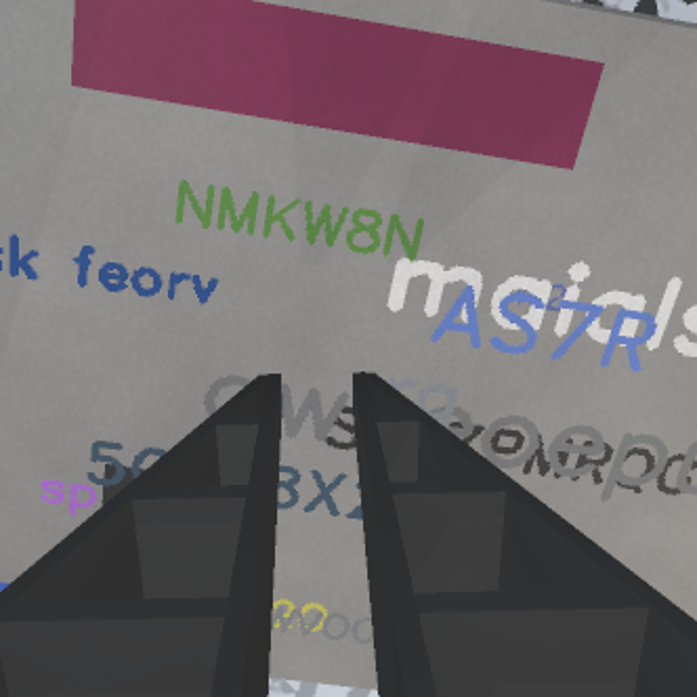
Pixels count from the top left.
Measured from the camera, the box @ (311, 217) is 4.5 inches away.
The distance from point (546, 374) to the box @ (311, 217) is 2.0 inches.
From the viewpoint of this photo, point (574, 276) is 4.8 inches away.
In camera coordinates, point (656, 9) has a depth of 5.2 inches.
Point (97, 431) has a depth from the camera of 5.2 inches.
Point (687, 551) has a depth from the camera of 5.9 inches.
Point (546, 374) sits 5.1 inches from the camera.
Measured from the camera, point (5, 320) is 4.7 inches away.
